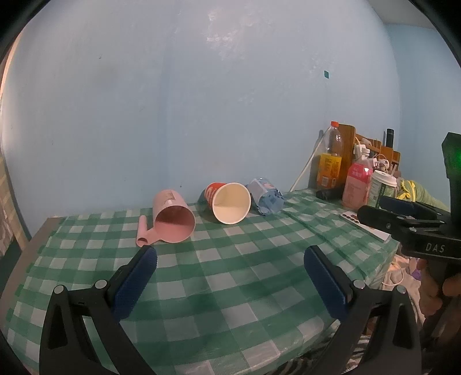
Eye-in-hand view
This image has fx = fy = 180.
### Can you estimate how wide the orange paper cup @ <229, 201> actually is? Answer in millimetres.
92 mm

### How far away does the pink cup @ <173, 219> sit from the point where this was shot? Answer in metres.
0.349 m

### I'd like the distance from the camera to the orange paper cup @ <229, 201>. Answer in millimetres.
392 mm

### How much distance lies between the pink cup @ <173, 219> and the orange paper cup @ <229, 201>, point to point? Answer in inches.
5.1 in

